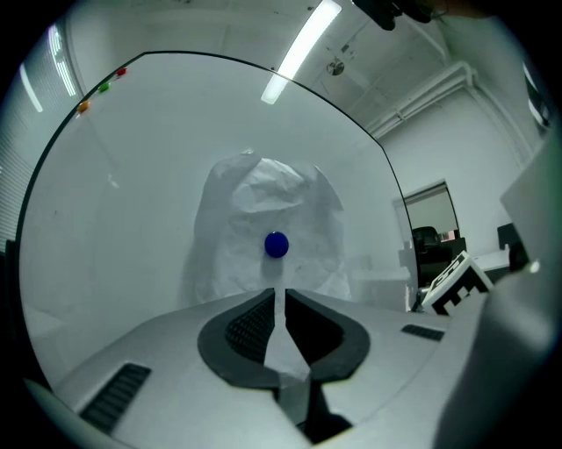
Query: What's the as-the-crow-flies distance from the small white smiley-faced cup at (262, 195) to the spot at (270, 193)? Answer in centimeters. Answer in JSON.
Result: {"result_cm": null}
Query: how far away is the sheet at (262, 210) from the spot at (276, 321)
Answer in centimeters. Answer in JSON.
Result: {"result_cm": 12.7}
